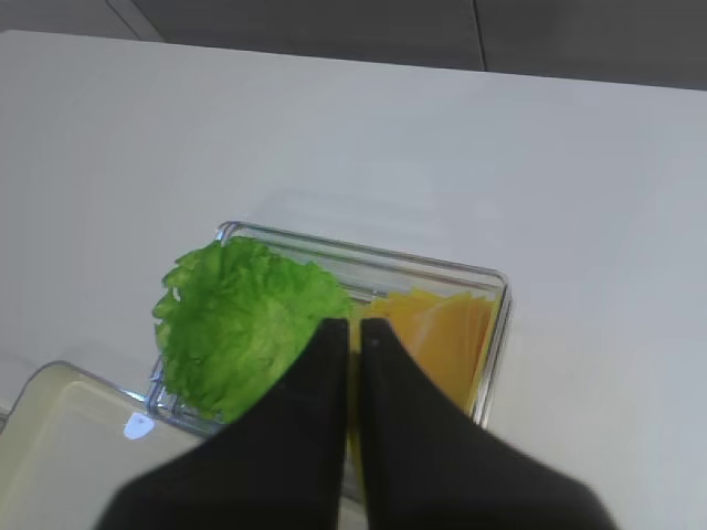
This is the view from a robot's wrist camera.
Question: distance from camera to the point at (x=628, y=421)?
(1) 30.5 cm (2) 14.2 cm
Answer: 1

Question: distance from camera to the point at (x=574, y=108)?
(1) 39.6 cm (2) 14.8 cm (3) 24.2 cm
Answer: 1

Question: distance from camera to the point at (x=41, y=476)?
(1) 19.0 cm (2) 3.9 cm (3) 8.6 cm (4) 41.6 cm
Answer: 4

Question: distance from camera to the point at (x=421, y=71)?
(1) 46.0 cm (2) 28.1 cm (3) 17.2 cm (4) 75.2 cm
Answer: 1

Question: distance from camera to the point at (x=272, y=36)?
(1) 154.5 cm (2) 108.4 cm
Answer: 2

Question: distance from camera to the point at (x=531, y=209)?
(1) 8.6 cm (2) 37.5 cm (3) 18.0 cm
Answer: 2

